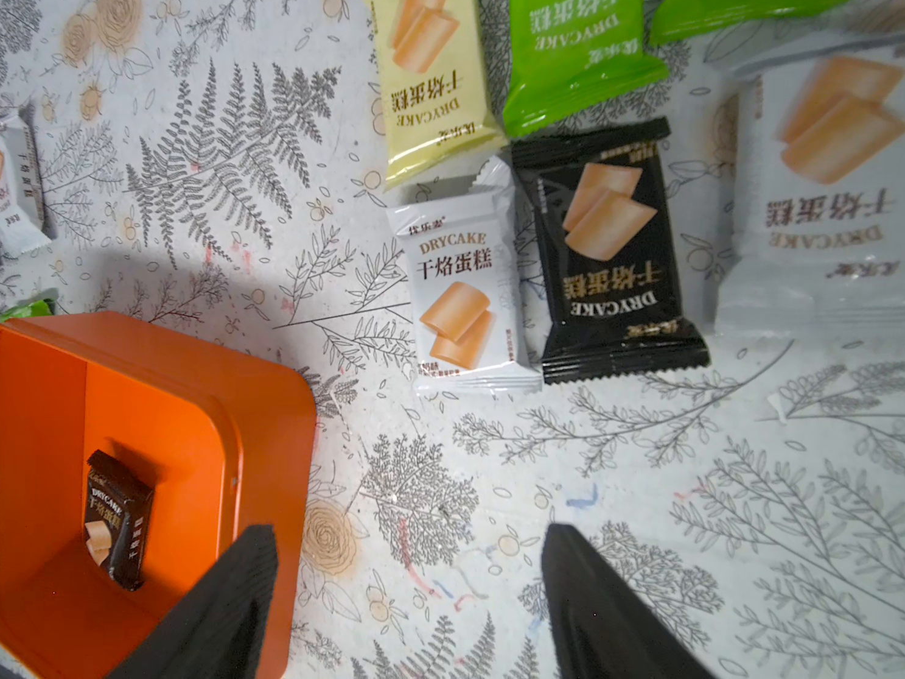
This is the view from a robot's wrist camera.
How far forward until the jaws are level with the pale-yellow packet at pixel (424, 5)?
(A) 133.6 centimetres
(B) 13.5 centimetres
(C) 62.2 centimetres
(D) 29.0 centimetres
B

How much lateral travel brings the tool tip in line with the pale-yellow packet at pixel (424, 5)?
0.5 centimetres to the right

Tell me how far the end effector's fingertips are from the white cookie packet at pixel (457, 233).
(A) 6.3 centimetres
(B) 10.9 centimetres
(C) 19.1 centimetres
B

How far is the pale-yellow packet at pixel (424, 5) from the tool's pointing line, up or down, in the wrist camera image?
(A) 11.8 centimetres up
(B) 11.8 centimetres down
A

